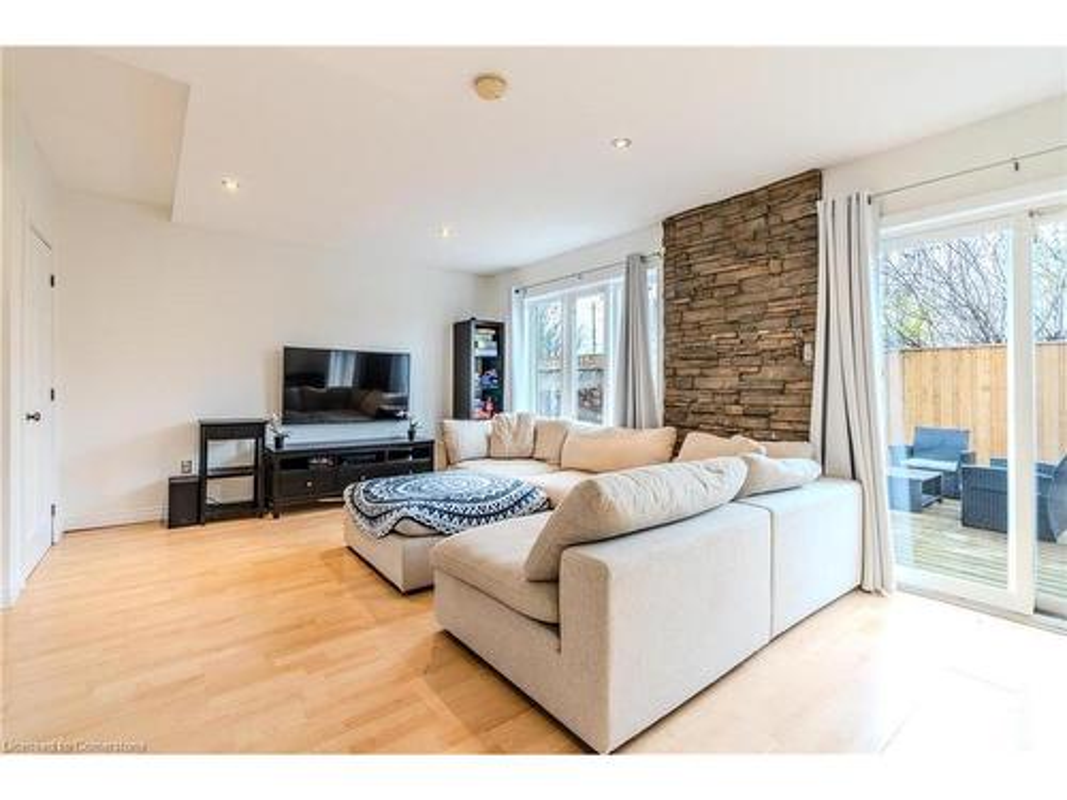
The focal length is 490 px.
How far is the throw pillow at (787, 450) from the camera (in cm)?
285.9
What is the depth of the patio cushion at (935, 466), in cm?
276.8
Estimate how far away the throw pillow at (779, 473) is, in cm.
227.7
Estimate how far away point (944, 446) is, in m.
2.730
